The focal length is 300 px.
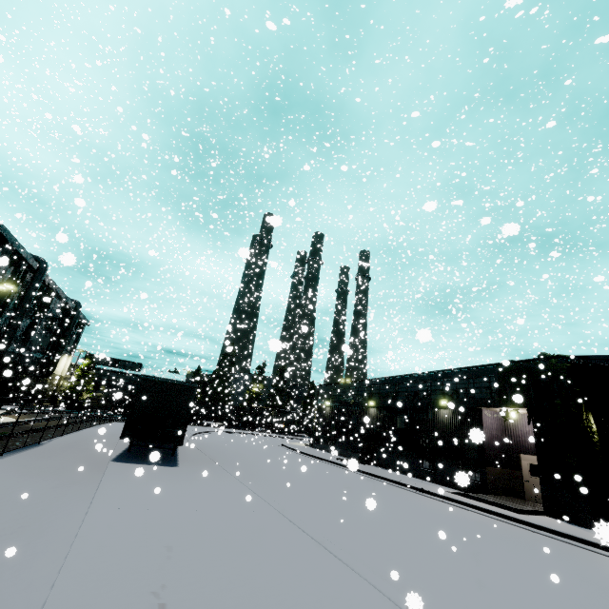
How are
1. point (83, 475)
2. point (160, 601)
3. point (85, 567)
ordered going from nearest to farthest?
point (160, 601)
point (85, 567)
point (83, 475)

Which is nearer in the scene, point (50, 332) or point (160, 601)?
point (160, 601)

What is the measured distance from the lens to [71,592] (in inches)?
163

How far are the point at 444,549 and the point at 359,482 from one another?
10528mm

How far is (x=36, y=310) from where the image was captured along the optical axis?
40281 mm

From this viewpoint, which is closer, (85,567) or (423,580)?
(85,567)

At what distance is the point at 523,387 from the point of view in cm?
1780

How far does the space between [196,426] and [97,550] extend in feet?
155

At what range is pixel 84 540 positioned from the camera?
223 inches

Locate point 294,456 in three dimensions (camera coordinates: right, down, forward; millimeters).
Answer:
(-942, 14315, 28719)

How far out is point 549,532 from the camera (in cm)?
1254

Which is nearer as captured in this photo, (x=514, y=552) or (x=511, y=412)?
(x=514, y=552)

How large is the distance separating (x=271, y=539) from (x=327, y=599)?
8.36 ft

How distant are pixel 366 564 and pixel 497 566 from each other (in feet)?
13.2

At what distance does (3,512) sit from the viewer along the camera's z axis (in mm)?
7109

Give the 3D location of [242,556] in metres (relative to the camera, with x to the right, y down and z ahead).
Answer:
(-1.22, 4.95, 5.98)

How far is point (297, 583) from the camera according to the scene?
5262 mm

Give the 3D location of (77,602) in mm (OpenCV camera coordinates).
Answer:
(-2955, 3884, 3965)

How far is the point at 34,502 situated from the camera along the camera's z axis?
26.9 feet

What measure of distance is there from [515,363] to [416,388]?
867 centimetres

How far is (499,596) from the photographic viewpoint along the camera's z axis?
6516 millimetres

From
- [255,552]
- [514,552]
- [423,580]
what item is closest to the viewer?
[255,552]

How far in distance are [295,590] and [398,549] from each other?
15.7ft
